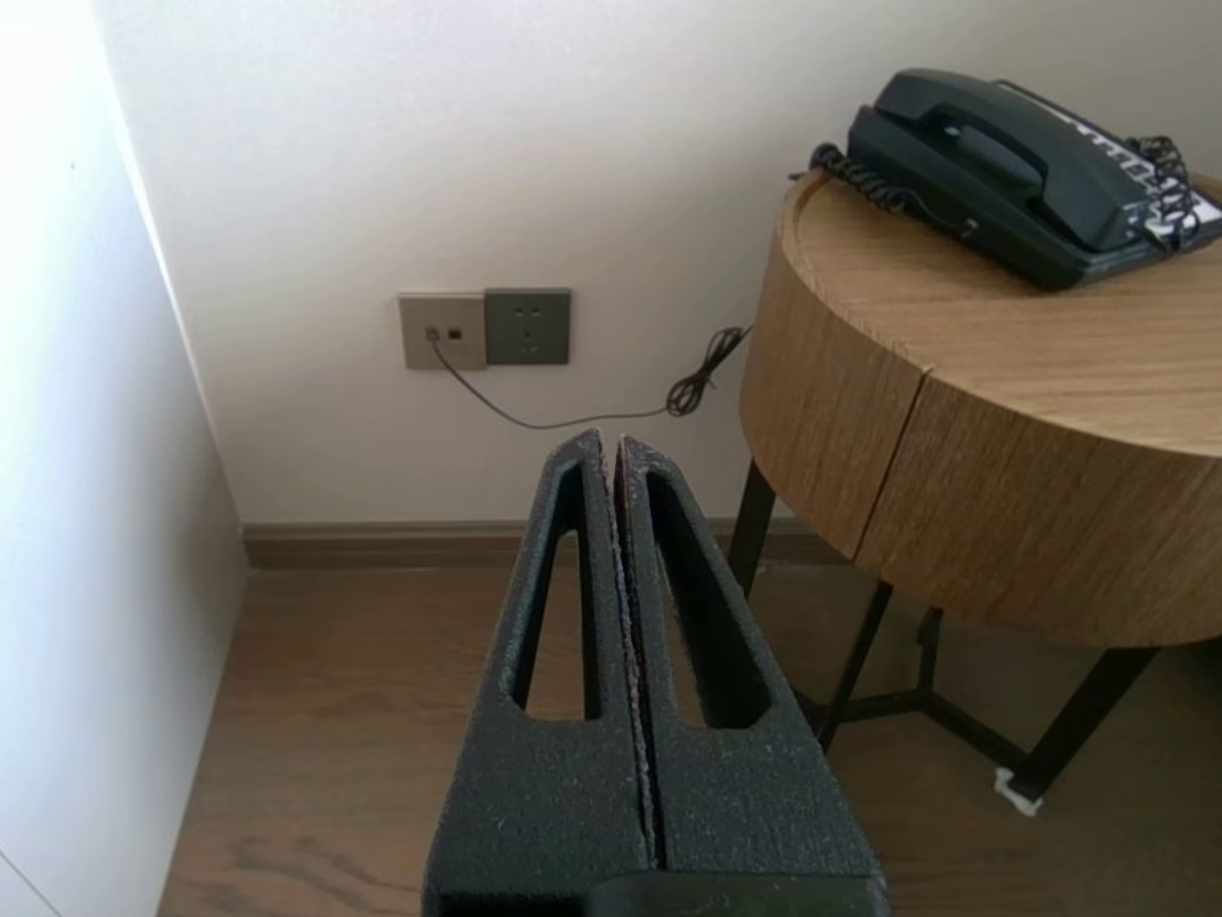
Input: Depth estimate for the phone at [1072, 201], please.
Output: About 51.4 cm
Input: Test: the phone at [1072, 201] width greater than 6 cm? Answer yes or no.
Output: Yes
